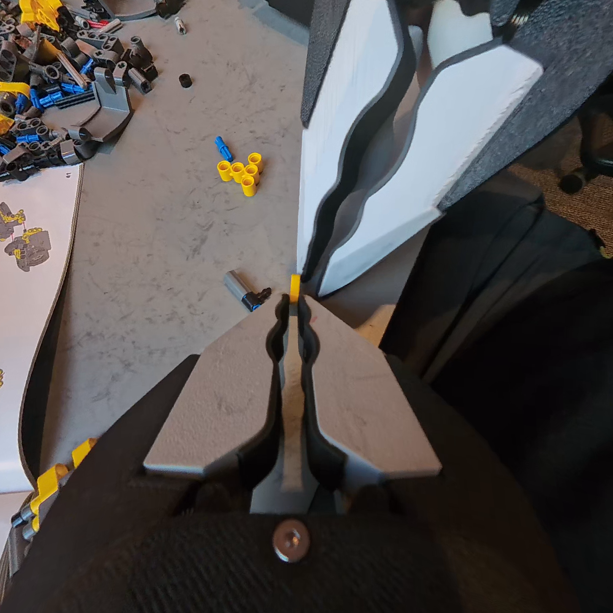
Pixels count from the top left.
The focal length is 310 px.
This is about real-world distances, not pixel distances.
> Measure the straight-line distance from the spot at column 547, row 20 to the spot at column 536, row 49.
Approximately 0.006 meters.
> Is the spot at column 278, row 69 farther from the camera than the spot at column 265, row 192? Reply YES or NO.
YES.
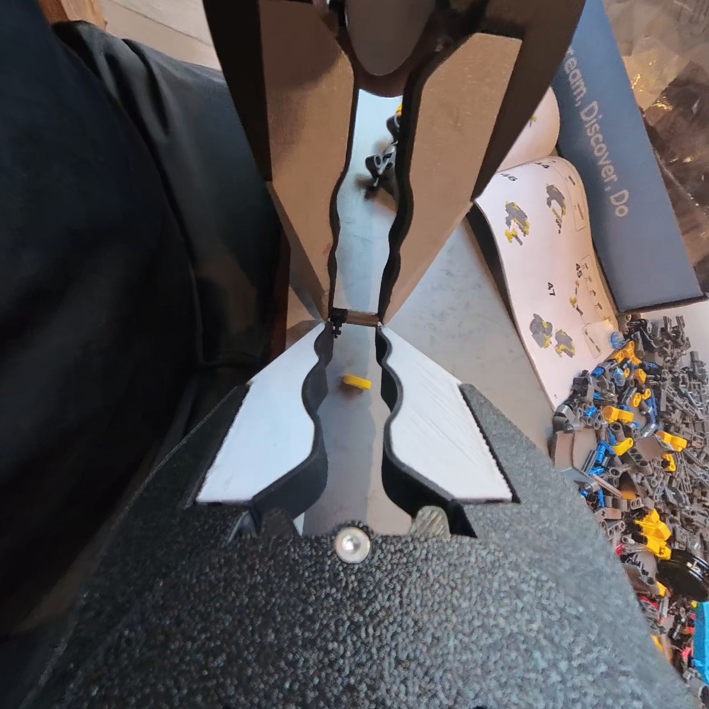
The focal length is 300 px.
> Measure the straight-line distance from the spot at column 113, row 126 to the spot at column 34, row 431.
Approximately 0.142 meters.
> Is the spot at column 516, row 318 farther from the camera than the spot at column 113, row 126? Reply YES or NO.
YES.
